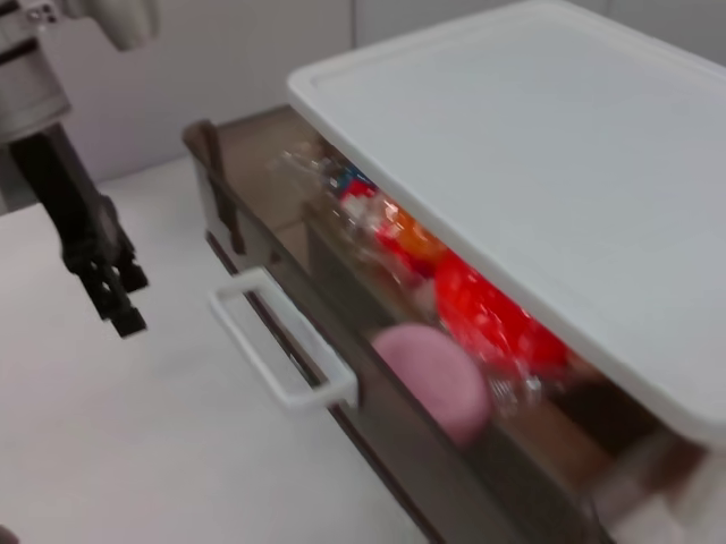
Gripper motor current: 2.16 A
Input: closer one? the spot at pixel (719, 372) / the pink peach at (437, 381)
Output: The spot at pixel (719, 372), I think.
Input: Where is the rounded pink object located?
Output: Inside the open drawer.
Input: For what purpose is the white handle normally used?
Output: Pulling the drawer open or closed.
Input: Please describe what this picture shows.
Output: A robot gripper is beside an open drawer with a white handle, which holds a rounded pink object and several colourful items, some in clear plastic, beneath a white top surface.
Input: Tell me the distance from the camera to the spot at pixel (91, 152). (Unit: inches)
Output: About 34.4 inches.
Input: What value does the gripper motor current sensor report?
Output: The gripper motor current is 2.16 A.
